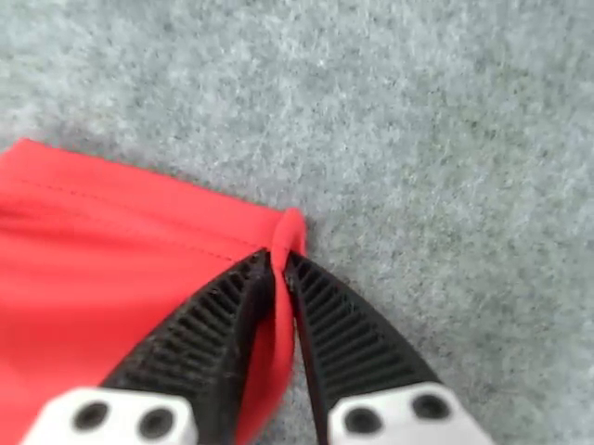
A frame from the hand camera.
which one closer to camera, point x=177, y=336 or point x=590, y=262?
point x=177, y=336
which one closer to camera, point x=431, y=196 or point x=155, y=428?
point x=155, y=428
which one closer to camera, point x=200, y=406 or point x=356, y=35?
point x=200, y=406
